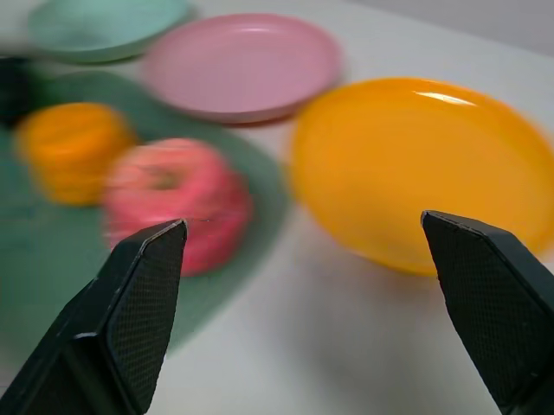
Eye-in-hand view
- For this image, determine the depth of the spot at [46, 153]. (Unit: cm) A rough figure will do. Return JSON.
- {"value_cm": 21}
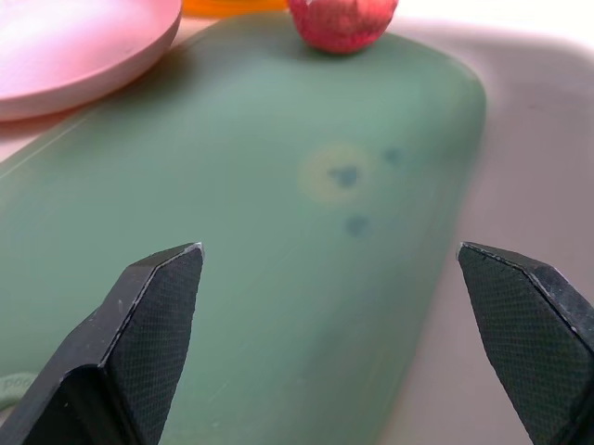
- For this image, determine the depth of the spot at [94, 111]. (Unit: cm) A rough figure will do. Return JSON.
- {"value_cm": 22}
